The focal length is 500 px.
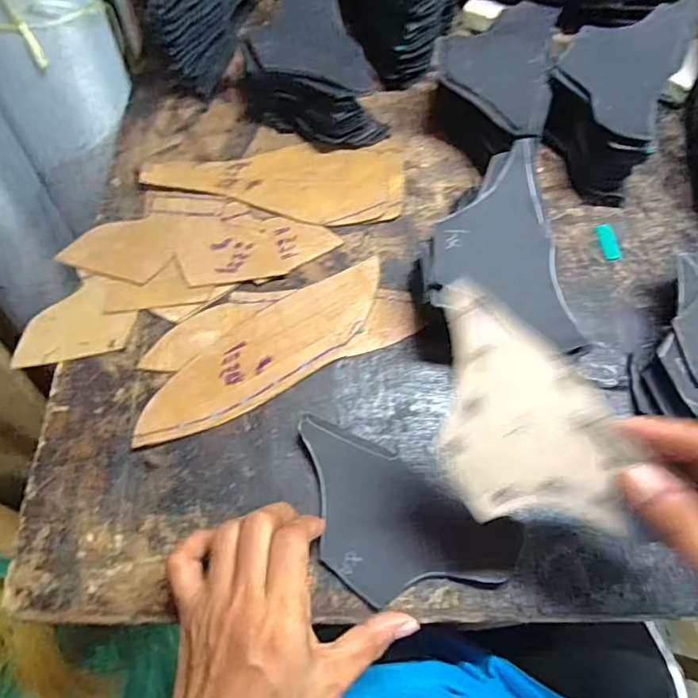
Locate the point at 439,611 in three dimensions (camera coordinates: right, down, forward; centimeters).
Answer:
(5.4, 15.6, 29.8)

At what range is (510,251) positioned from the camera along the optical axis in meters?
0.326

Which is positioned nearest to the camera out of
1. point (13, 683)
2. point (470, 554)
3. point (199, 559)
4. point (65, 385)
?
point (199, 559)

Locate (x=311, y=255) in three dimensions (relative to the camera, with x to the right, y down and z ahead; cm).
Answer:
(-3.0, -7.5, 40.0)

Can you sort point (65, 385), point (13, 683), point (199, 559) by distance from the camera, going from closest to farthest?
point (199, 559) → point (65, 385) → point (13, 683)

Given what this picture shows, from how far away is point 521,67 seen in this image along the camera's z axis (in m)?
0.407

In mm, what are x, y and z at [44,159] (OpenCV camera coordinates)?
(-282, -175, 464)

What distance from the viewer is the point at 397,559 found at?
0.306 meters

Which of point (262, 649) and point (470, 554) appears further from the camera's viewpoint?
point (470, 554)

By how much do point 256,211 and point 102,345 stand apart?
0.160 metres

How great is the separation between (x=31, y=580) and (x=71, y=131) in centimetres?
37.4

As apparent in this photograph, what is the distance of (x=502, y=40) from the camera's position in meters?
0.421

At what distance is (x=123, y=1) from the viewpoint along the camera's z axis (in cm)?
48.8

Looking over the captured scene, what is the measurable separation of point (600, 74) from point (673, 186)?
0.115 metres

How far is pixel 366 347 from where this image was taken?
36.6 cm

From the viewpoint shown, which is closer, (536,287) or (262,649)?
(262,649)

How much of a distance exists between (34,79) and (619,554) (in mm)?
558

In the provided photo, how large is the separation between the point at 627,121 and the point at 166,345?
37.4 centimetres

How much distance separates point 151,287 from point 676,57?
0.441 m

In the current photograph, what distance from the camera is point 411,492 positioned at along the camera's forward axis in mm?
321

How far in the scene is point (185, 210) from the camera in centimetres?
41.9

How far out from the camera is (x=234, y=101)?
471 mm
